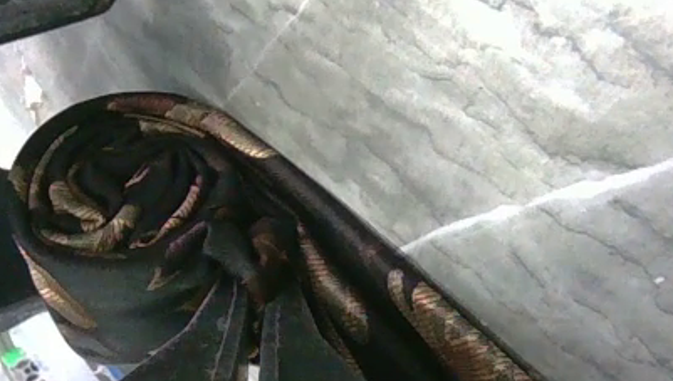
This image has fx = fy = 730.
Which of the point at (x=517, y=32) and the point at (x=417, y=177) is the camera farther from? The point at (x=417, y=177)
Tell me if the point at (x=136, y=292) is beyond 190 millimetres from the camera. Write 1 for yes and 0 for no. 0
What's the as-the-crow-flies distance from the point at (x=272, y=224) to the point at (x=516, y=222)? ~49 millimetres
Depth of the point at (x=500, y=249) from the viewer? ~101 millimetres
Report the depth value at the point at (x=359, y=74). ~105 millimetres
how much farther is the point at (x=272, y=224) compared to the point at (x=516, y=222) ~34 millimetres
